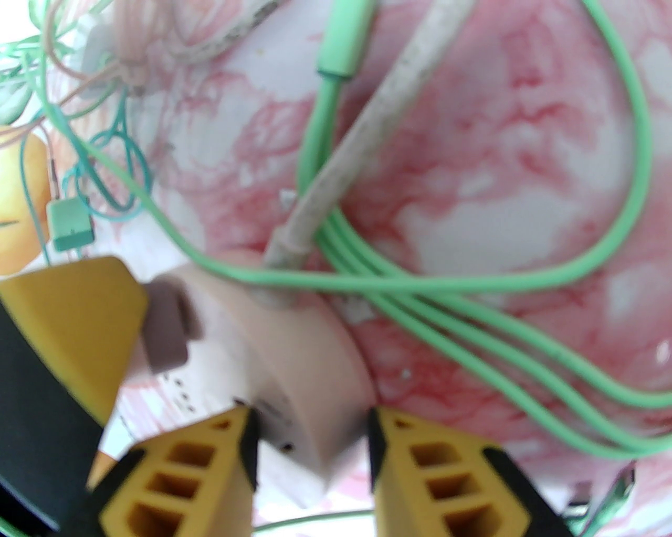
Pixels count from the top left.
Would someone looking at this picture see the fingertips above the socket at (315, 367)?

no

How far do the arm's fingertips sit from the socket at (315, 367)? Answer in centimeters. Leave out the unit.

2.1

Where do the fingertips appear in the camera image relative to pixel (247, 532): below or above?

above

